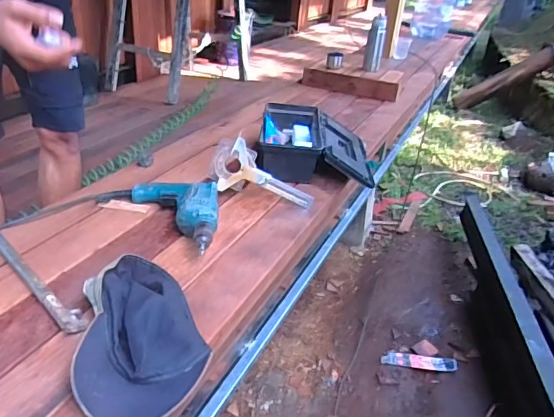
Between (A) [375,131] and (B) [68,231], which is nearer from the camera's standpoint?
(B) [68,231]

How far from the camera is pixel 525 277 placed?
7.018ft

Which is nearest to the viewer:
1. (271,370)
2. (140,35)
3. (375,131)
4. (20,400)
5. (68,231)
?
(20,400)

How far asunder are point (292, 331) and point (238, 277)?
137.7 centimetres

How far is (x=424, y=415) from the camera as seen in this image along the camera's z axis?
5.689 ft

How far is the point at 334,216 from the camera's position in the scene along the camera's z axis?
5.505 ft

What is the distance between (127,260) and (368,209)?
2030mm

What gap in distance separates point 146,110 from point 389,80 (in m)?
1.30

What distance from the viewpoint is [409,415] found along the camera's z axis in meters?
1.73

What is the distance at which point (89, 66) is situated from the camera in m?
2.28

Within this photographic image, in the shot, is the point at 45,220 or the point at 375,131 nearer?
the point at 45,220

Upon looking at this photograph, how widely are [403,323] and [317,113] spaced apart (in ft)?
4.45

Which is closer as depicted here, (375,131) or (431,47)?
(375,131)

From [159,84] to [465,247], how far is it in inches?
77.47

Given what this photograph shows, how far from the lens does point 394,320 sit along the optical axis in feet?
7.18

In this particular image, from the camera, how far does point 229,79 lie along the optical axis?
285.5 cm

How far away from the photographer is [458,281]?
95.40 inches

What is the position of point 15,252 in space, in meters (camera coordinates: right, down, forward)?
(-0.409, 0.069, 0.711)

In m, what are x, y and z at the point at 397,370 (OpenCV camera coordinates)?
(0.496, 0.668, 1.911)

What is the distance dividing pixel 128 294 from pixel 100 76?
2.16 metres

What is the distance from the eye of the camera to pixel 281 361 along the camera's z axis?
186.8cm

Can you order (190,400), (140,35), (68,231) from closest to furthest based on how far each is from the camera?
(68,231)
(190,400)
(140,35)

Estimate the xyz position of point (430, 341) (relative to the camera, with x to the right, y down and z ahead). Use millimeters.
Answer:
(675, 585, 2047)
